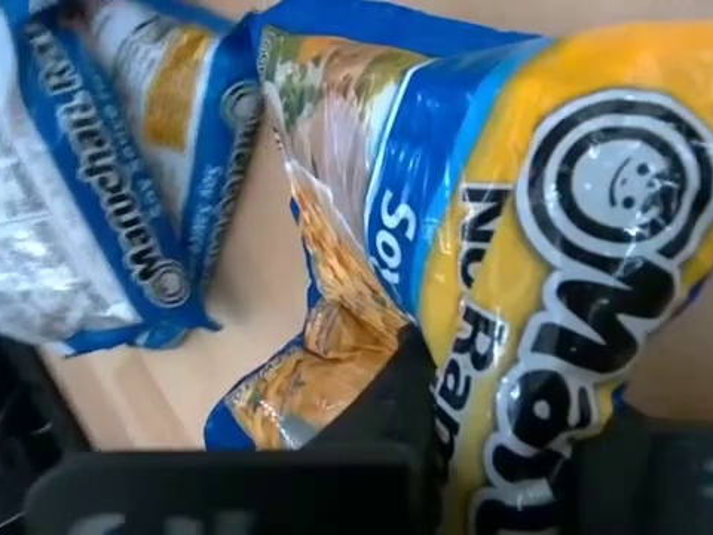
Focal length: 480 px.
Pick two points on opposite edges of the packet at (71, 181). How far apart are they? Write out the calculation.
Real size ≈ 10.9 cm
Opposite edges: (71, 33), (71, 342)
Size in the image = 342 − 33 = 309 px
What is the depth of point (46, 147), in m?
0.137
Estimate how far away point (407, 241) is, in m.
0.079
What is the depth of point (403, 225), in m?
0.079
